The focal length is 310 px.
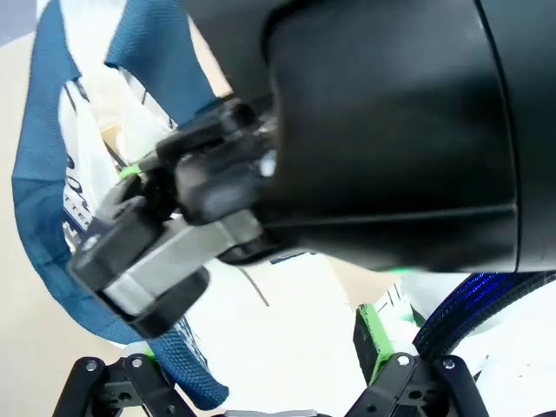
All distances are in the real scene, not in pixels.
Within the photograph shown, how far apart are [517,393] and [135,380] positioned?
59.0 centimetres

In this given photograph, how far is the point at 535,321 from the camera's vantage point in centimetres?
43.6

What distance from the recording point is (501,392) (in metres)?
0.40

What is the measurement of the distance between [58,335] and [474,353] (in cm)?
68.9

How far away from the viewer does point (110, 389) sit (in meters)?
0.09

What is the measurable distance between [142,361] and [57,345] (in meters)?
0.33

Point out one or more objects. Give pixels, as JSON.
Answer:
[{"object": "navy strap", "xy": [52, 225]}]

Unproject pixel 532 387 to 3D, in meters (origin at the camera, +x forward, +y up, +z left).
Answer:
(0.365, -0.279, -0.426)

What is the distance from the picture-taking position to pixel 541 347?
393mm

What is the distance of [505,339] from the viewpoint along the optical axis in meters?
0.46

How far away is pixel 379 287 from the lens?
0.55 metres

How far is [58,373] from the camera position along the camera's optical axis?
0.30 m

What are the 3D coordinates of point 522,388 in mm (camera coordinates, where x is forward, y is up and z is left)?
(376, -283, -412)

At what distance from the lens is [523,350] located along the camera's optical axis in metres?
0.42
